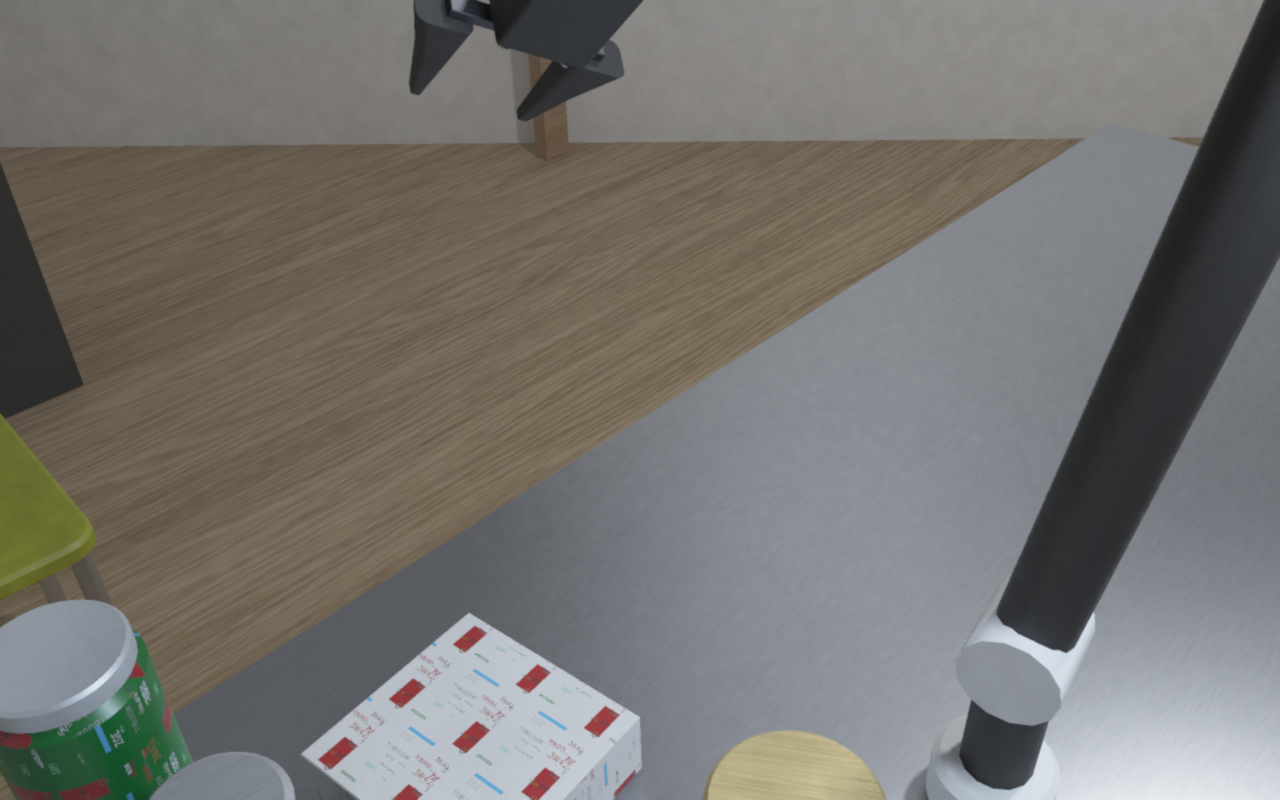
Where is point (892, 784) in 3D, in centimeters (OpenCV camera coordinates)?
(14.8, 22.6, 66.3)

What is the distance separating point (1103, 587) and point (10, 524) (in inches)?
54.44

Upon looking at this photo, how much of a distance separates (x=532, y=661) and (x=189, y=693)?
4.395ft

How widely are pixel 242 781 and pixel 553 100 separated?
0.379 metres

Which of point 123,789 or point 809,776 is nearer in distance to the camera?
point 809,776

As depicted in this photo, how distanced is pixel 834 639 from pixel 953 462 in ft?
0.725

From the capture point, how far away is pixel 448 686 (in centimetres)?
66.7

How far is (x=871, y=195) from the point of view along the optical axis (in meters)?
3.224

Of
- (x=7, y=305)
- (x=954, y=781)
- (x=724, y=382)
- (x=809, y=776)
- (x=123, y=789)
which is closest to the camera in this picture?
(x=809, y=776)

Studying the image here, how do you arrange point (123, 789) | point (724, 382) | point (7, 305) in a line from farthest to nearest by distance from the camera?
point (7, 305), point (724, 382), point (123, 789)

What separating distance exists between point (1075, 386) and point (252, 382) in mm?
1975

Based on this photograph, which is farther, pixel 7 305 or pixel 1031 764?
pixel 7 305

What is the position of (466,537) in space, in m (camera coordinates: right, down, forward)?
(-0.129, 0.103, 0.843)

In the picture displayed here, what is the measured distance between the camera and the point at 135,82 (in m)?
3.498

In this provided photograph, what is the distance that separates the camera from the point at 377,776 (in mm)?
617

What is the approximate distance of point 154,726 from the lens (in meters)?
0.586

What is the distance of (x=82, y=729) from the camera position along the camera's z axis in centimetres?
54.6

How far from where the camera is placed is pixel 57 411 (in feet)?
8.017

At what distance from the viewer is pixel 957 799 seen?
619mm

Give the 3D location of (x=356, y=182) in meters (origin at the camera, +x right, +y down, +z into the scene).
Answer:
(-0.845, -0.648, 3.365)

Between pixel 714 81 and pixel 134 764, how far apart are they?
3133mm

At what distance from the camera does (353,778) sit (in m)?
0.617

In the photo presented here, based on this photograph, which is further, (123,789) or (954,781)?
(954,781)
